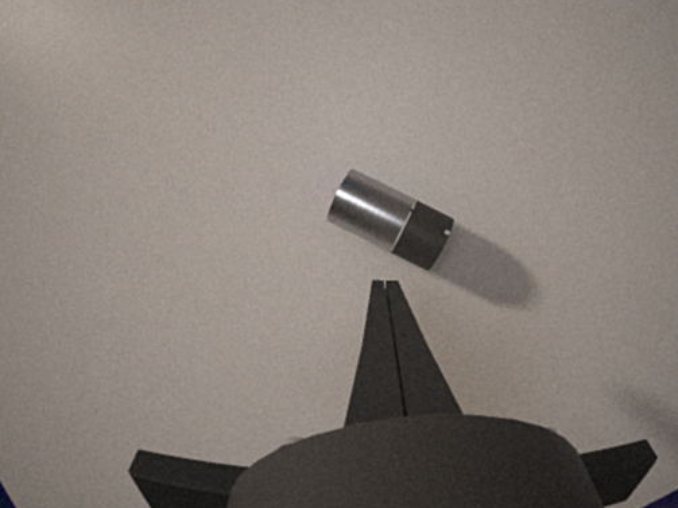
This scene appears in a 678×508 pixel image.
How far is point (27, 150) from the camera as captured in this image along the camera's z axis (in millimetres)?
224

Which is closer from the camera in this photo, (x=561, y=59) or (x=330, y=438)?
(x=330, y=438)

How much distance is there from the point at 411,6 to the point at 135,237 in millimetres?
194

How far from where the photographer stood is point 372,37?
0.18 meters

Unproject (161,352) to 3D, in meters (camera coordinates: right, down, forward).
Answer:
(-0.104, 0.058, 0.220)

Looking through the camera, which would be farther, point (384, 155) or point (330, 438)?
point (384, 155)

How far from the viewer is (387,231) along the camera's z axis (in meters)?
0.17

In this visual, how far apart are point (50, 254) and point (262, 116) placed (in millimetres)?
172

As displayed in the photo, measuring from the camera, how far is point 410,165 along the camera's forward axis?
0.613 feet

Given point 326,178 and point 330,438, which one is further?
point 326,178

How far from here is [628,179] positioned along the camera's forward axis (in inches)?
6.67

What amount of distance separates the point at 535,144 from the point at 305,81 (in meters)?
0.12

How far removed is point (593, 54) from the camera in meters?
0.16

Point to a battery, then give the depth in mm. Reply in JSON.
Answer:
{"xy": [390, 218], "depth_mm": 166}

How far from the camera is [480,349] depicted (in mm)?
192

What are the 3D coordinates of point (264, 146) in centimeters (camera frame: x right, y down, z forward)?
(-3.7, -5.3, 19.7)

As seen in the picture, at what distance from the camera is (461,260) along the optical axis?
0.618ft

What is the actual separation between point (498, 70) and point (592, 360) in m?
0.16
